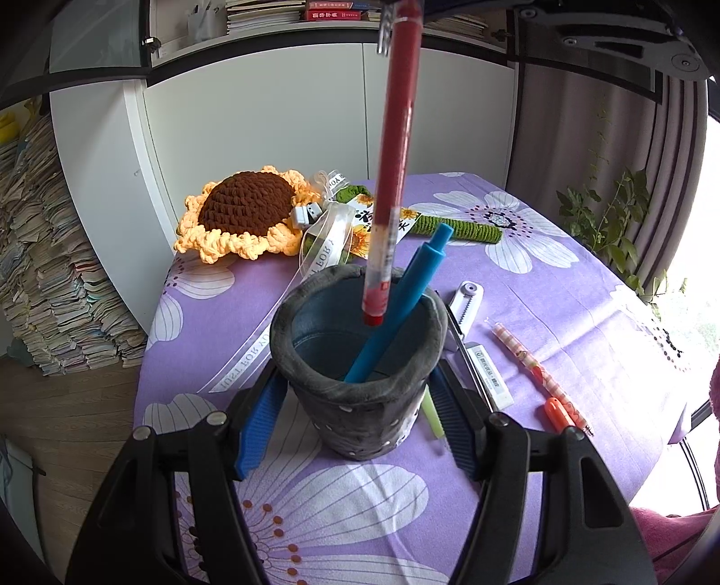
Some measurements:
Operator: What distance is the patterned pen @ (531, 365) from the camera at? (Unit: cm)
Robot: 18.6
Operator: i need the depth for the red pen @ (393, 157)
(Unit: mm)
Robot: 74
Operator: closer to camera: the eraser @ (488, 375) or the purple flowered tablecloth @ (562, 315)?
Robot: eraser
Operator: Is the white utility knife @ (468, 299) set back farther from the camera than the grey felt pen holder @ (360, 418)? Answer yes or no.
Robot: Yes.
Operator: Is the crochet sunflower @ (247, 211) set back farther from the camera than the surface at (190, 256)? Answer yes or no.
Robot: No.
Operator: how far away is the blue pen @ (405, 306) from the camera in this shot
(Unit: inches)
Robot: 4.3
